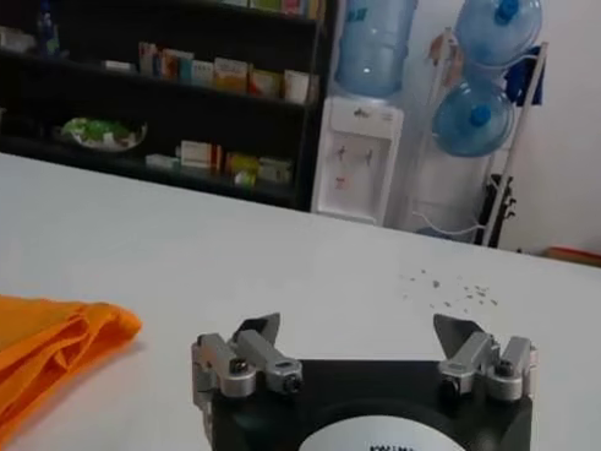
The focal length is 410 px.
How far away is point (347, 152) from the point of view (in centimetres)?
152.4

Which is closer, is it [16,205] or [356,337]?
[356,337]

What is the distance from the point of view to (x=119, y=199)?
2.046 feet

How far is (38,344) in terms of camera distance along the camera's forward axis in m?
0.293

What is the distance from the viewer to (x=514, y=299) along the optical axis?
0.476 m

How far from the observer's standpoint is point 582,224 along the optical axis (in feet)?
5.864

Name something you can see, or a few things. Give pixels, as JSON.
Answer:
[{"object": "T-shirt", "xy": [16, 349]}]

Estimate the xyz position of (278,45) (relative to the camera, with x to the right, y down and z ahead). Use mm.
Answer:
(-90, -768, 1757)

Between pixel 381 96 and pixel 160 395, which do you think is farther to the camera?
pixel 381 96

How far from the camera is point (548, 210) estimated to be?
1.797 meters

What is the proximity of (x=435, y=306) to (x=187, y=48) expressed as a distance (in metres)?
1.776

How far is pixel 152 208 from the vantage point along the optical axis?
0.604 m

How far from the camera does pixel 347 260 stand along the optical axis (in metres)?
0.524

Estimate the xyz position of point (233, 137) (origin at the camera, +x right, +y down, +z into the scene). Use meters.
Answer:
(-0.309, -0.408, 1.935)

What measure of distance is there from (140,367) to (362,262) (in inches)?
11.41

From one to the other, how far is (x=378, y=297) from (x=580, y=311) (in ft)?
0.843

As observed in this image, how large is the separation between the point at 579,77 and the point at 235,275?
5.858 feet

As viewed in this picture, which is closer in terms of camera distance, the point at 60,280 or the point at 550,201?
the point at 60,280
